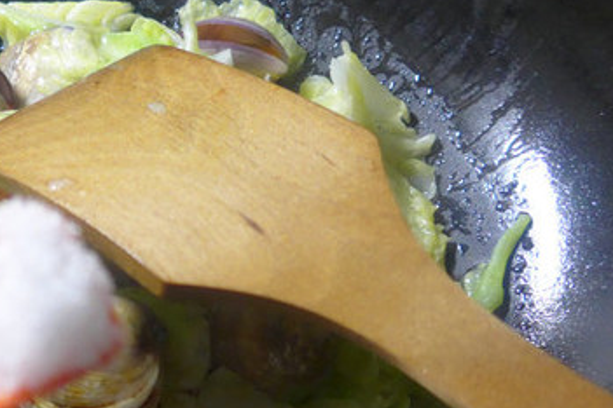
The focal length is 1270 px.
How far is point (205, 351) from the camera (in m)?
0.37
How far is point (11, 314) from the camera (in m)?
0.27
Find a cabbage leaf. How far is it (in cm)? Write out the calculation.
Pixel: (236, 11)
Edges: (184, 4), (304, 49)
Size in pixels = √((304 - 184)² + (49 - 4)²) = 128 px
Actual size ≈ 4.5 cm
Distance from the camera = focal length · actual size / size in pixels = 1270 · 4.5 / 128 = 44.6 cm
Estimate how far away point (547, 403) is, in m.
0.30
